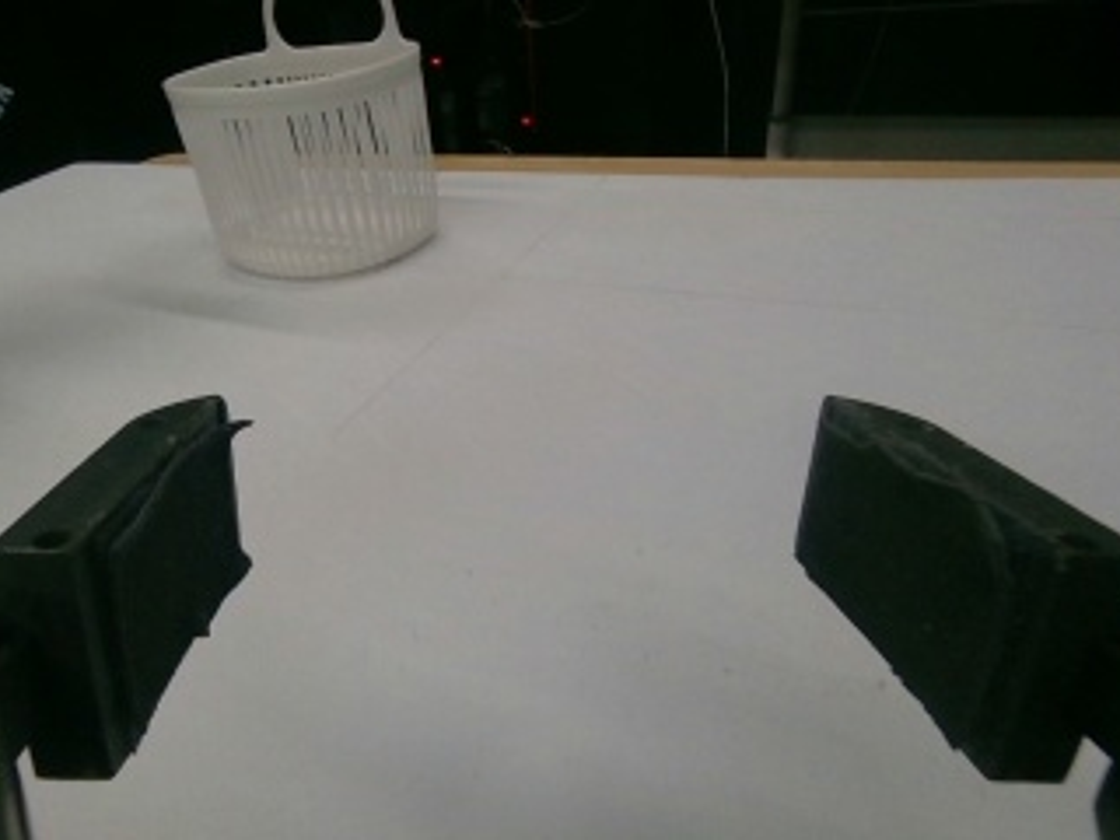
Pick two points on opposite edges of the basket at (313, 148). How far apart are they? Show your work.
Real span: about 11.4 cm
Edge pixels: (192, 154), (424, 121)
Apparent span = sqrt((424 - 192)^2 + (154 - 121)^2) = 234 px
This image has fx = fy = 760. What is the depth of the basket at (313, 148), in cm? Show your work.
Distance from the camera = focal length * real span / apparent span = 760 * 11.4 / 234 = 37.0 cm
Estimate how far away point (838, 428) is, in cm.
9.1
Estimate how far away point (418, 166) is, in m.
0.376
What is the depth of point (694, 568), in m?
0.191
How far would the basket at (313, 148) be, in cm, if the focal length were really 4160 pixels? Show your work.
Distance from the camera = focal length * real span / apparent span = 4160 * 11.4 / 234 = 202.7 cm
